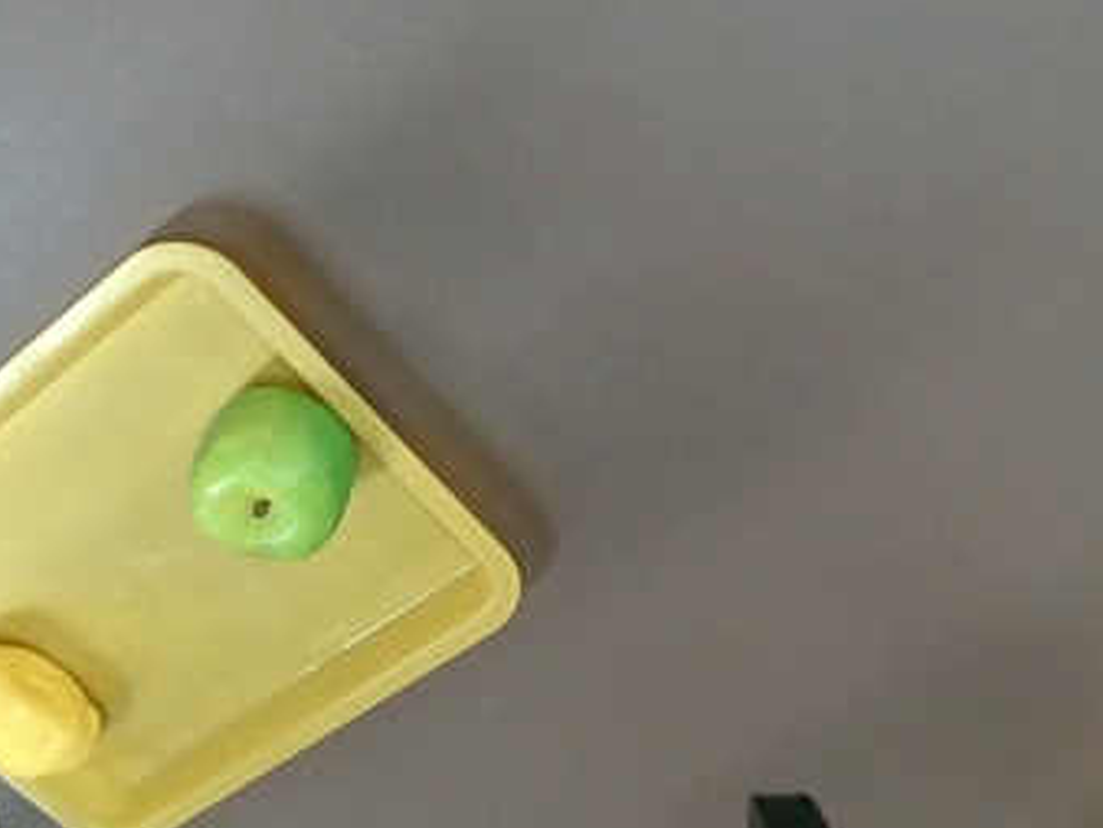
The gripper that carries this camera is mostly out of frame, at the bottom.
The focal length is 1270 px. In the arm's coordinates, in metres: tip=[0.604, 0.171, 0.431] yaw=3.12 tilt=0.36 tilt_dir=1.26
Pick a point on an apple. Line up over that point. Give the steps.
Apple: pixel (270, 486)
Where the gripper would land: (532, 54)
Gap right in the picture ≈ -0.114 m
Gap up in the picture ≈ -0.183 m
Picture right, in the arm's axes = (cos(yaw), sin(yaw)) = (cos(3.12), sin(3.12)) = (-1.000, 0.022)
Picture up, in the arm's axes = (-sin(yaw), cos(yaw)) = (-0.022, -1.000)
Move = gap right · picture right + gap up · picture up = -0.114 · (-1.000, 0.022) + (-0.183) · (-0.022, -1.000) = (0.118, 0.180) m
Goal = tip + move = (0.604, 0.171) + (0.118, 0.180) = (0.722, 0.351) m
Length of the move = √(0.118² + 0.180²) = 0.215 m
Lined up before the move (within 0.02 m)? 0.215 ≥ 0.02, so no
